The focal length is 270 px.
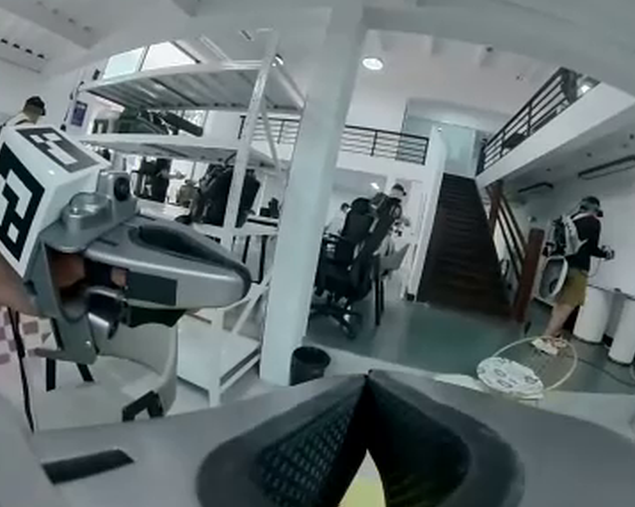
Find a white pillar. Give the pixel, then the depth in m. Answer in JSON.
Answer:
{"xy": [305, 216], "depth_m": 1.667}

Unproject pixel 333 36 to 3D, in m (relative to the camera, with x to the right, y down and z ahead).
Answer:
(0.047, -1.448, 1.501)

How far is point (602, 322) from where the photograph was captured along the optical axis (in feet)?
6.92

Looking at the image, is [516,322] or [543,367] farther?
[516,322]

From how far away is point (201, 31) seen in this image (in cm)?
200.7

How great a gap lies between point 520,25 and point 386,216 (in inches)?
65.75

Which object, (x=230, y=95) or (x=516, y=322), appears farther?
(x=516, y=322)

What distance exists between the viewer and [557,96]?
8.413 ft

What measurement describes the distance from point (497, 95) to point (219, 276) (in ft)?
23.99

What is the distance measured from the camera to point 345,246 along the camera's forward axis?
2.65 metres

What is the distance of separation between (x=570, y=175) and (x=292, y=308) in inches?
191.79

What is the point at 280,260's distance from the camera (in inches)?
68.81

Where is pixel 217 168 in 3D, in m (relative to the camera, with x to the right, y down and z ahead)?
(-0.474, -0.390, 1.225)

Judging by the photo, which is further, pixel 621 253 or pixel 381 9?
pixel 621 253

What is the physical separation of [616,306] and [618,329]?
23.73 inches

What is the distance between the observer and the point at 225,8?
1748mm

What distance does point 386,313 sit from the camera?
8.802ft

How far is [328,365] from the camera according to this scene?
1874mm
